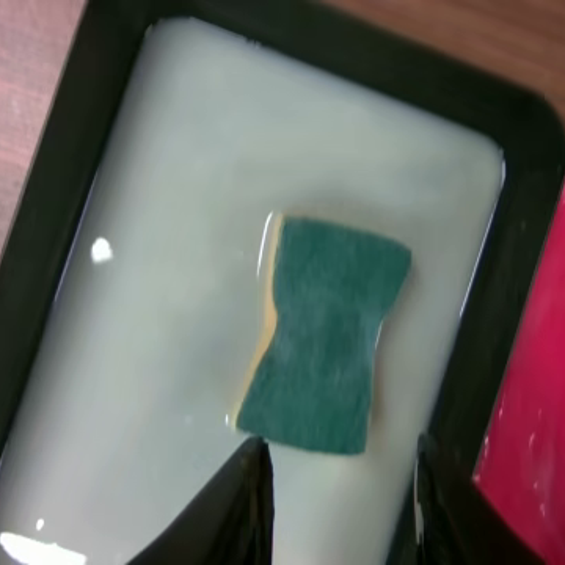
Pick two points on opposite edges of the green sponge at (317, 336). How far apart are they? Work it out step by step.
Actual size ≈ 8.8 cm
Opposite edges: (291, 445), (345, 227)
Apparent size = sqrt((345 - 291)^2 + (445 - 227)^2) = 225 px
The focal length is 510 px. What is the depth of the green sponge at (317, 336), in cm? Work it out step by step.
Distance from the camera = focal length * actual size / apparent size = 510 * 8.8 / 225 = 19.9 cm
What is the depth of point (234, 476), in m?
0.077
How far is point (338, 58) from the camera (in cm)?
21.4
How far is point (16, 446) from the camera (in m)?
0.207
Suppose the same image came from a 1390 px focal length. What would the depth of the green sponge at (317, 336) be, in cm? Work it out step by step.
Distance from the camera = focal length * actual size / apparent size = 1390 * 8.8 / 225 = 54.4 cm
